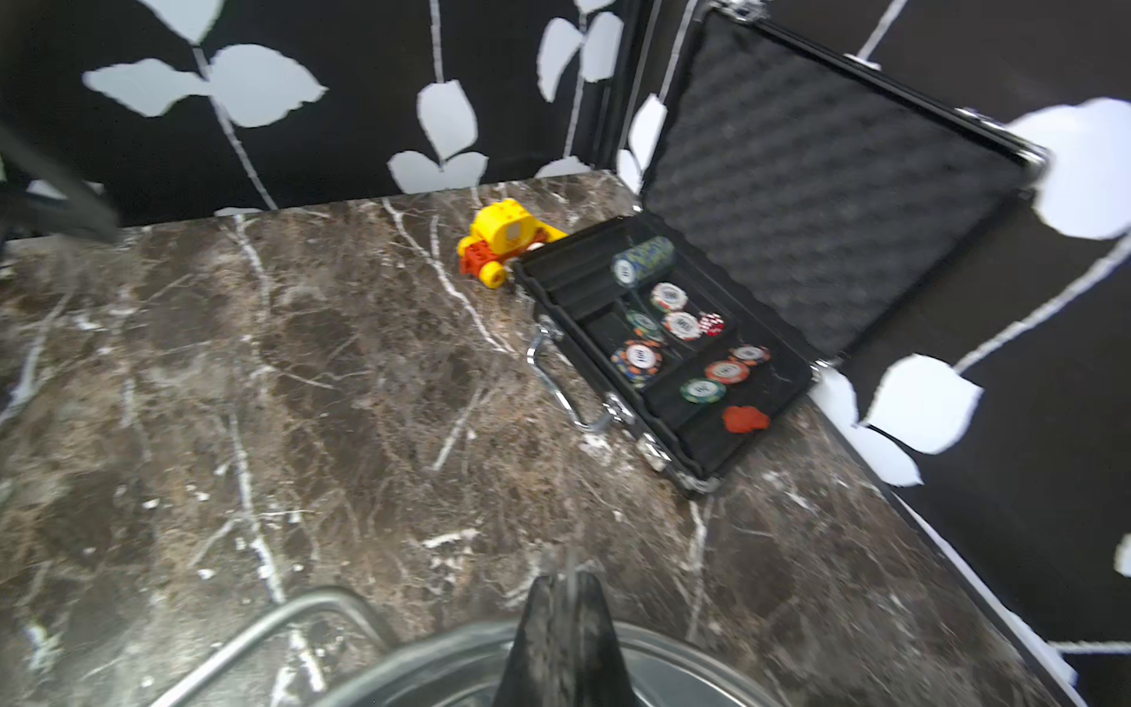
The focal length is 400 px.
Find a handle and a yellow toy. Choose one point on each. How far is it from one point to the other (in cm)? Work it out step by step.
Handle: pixel (548, 332), depth ~ 39.3 cm
Yellow toy: pixel (504, 227), depth ~ 42.3 cm
Offset across the image ~ 11.7 cm
Depth offset = 42.3 - 39.3 = 3.0 cm
Distance = sqrt(offset across the image**2 + depth offset**2) = sqrt(11.7**2 + 3.0**2) = 12.1 cm
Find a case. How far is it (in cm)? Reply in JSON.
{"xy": [822, 185], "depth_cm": 35.8}
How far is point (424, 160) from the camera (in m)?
0.559
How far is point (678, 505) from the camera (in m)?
0.343
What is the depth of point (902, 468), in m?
0.396
